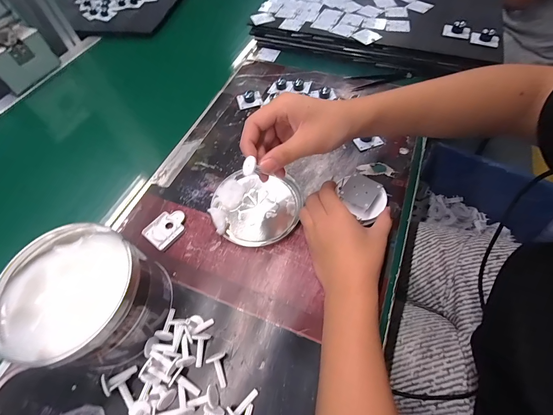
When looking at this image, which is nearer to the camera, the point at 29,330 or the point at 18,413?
the point at 29,330

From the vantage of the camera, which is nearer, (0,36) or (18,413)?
(18,413)

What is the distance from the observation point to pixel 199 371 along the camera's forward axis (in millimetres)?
302

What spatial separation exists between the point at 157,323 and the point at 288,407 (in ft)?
0.550

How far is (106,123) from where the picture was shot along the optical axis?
81.7 centimetres

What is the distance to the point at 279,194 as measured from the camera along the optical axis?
0.407m

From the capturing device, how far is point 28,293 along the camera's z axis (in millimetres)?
272

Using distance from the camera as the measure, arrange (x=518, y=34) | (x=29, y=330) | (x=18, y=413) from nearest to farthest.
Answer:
(x=29, y=330), (x=18, y=413), (x=518, y=34)

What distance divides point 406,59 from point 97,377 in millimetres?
681

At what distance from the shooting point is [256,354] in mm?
304

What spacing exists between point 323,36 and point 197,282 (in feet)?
1.715

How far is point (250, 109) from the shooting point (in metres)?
0.508

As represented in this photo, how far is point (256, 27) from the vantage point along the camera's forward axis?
588 millimetres

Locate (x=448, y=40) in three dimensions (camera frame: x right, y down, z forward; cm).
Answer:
(32.2, -31.2, 51.3)

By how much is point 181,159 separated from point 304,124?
0.255 meters

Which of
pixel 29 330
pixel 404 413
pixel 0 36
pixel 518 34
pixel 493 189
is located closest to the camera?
pixel 29 330

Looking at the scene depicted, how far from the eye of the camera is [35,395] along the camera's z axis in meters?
0.293

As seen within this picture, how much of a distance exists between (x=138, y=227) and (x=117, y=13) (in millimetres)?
671

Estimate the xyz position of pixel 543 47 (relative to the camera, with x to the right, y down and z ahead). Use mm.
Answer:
(779, -469, 803)

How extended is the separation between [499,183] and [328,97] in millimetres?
888

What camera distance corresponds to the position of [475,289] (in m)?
0.485

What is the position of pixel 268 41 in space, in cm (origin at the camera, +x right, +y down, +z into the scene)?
(-1.7, -36.4, 60.3)
